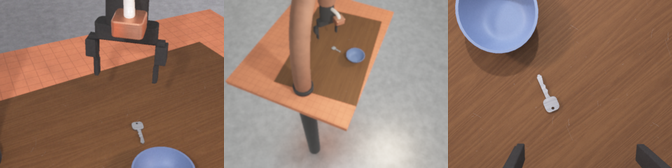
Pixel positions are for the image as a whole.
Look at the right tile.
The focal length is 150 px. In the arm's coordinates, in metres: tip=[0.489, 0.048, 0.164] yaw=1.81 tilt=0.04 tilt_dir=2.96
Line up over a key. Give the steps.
Key: pixel (548, 99)
Going straight down, the gripper lands at: (570, 120)
Error right in the image ≈ -0.029 m
Error up in the image ≈ 0.030 m
Image right, in the arm's axes = (cos(yaw), sin(yaw)) = (cos(1.81), sin(1.81)) = (-0.237, 0.972)
Image up, in the arm's axes = (-sin(yaw), cos(yaw)) = (-0.972, -0.237)
Move = error right × image right + error up × image up = -0.029 × (-0.237, 0.972) + 0.030 × (-0.972, -0.237) = (-0.022, -0.035) m
Goal = tip + move = (0.489, 0.048) + (-0.022, -0.035) = (0.467, 0.013) m
Distance to move = √((-0.022)² + (-0.035)²) = 0.041 m
Lined up before the move (within 0.02 m)? 0.041 ≥ 0.02, so no
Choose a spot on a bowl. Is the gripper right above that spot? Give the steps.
Bowl: pixel (496, 14)
Going straight down, the gripper lands at: (570, 120)
Error right in the image ≈ -0.092 m
Error up in the image ≈ 0.136 m
Image right, in the arm's axes = (cos(yaw), sin(yaw)) = (cos(1.81), sin(1.81)) = (-0.237, 0.972)
Image up, in the arm's axes = (-sin(yaw), cos(yaw)) = (-0.972, -0.237)
Move = error right × image right + error up × image up = -0.092 × (-0.237, 0.972) + 0.136 × (-0.972, -0.237) = (-0.110, -0.122) m
Goal = tip + move = (0.489, 0.048) + (-0.110, -0.122) = (0.379, -0.074) m
Distance to move = √((-0.110)² + (-0.122)²) = 0.164 m
Lined up (within 0.02 m)? 0.164 ≥ 0.02, so no
